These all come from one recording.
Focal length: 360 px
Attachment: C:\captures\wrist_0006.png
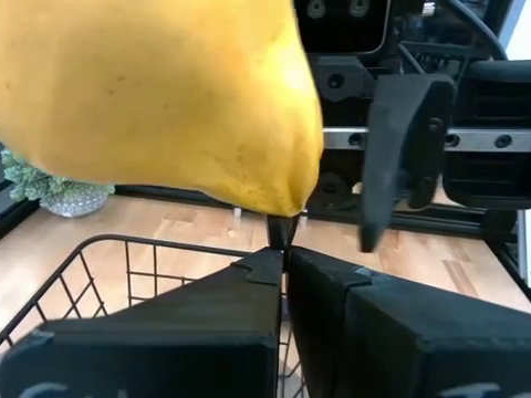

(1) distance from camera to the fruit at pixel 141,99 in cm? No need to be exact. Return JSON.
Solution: {"estimate_cm": 8}
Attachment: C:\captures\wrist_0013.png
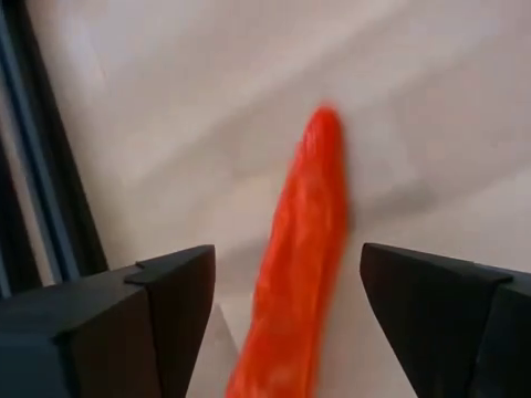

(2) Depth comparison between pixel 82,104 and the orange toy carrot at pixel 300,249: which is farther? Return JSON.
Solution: {"estimate": "pixel 82,104"}
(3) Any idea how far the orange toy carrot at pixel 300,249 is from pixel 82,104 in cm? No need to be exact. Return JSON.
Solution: {"estimate_cm": 15}
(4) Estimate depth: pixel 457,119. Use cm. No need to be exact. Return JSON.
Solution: {"estimate_cm": 13}
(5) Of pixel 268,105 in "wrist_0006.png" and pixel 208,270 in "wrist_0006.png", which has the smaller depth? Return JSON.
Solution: {"estimate": "pixel 268,105 in \"wrist_0006.png\""}
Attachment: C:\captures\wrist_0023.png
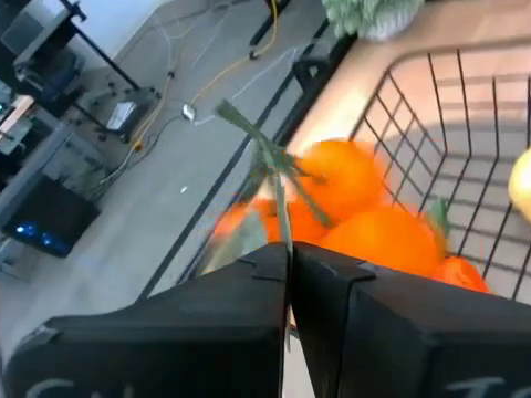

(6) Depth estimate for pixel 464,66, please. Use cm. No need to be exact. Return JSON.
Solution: {"estimate_cm": 47}
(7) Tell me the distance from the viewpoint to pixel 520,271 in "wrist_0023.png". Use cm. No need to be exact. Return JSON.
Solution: {"estimate_cm": 31}
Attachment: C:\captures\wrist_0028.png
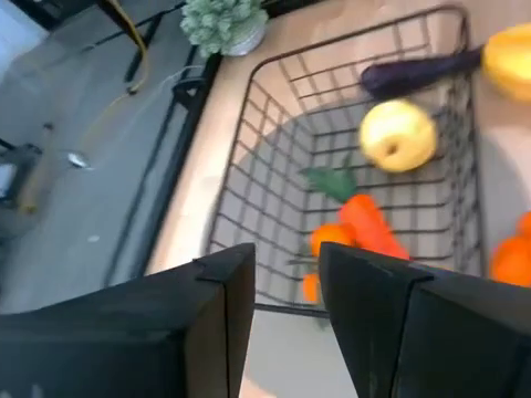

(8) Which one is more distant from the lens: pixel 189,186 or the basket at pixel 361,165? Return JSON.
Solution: {"estimate": "pixel 189,186"}
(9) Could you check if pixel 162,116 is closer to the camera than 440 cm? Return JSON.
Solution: {"estimate": true}
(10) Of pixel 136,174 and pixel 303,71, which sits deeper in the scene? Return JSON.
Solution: {"estimate": "pixel 136,174"}
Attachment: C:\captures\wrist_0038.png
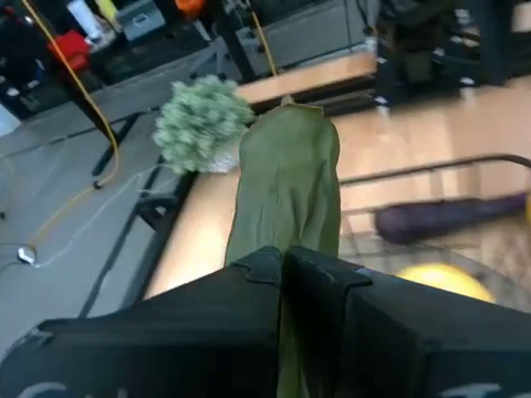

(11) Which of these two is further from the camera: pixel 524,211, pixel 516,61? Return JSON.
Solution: {"estimate": "pixel 516,61"}
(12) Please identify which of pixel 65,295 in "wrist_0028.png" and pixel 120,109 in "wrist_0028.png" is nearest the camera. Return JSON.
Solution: {"estimate": "pixel 65,295 in \"wrist_0028.png\""}
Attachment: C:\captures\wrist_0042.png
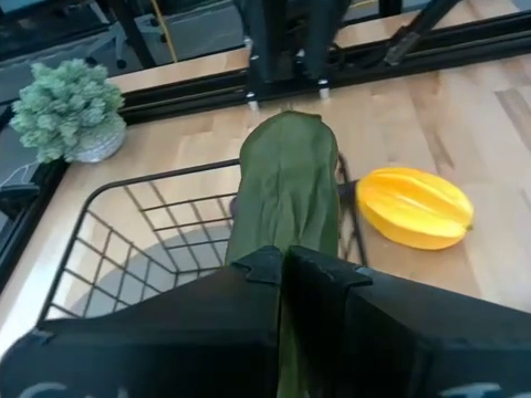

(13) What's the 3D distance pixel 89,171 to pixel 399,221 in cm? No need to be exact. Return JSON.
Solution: {"estimate_cm": 48}
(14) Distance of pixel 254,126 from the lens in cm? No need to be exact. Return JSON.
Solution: {"estimate_cm": 55}
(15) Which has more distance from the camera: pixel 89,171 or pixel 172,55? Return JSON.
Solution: {"estimate": "pixel 172,55"}
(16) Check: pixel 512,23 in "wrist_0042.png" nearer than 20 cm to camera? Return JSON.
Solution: {"estimate": false}
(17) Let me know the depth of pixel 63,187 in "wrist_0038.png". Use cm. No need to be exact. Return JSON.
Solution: {"estimate_cm": 264}
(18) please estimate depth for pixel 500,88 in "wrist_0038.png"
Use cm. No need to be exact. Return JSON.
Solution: {"estimate_cm": 49}
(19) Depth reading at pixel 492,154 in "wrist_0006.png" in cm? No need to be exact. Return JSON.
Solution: {"estimate_cm": 17}
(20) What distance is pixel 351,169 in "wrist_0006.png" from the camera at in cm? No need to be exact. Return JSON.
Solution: {"estimate_cm": 18}
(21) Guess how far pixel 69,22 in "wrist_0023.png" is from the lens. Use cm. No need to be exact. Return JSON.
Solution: {"estimate_cm": 256}
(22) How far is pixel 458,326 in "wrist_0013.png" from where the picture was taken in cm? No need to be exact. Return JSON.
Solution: {"estimate_cm": 7}
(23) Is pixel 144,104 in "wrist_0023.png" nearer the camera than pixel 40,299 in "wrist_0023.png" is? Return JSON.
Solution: {"estimate": false}
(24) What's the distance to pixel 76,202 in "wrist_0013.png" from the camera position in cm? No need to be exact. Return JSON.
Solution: {"estimate_cm": 19}
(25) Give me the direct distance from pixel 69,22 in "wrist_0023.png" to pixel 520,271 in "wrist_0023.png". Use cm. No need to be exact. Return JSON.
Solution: {"estimate_cm": 310}
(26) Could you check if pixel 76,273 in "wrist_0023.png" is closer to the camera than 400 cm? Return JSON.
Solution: {"estimate": true}
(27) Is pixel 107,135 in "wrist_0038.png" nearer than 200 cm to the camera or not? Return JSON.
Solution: {"estimate": false}
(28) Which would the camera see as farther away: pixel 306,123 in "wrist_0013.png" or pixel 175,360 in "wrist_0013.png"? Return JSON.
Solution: {"estimate": "pixel 306,123 in \"wrist_0013.png\""}
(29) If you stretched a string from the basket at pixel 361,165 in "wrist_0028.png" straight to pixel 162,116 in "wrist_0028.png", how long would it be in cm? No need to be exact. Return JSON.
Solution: {"estimate_cm": 195}
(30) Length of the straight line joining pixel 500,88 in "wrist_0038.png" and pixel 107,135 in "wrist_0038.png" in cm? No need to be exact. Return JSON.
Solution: {"estimate_cm": 288}
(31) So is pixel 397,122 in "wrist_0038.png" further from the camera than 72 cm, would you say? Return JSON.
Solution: {"estimate": false}
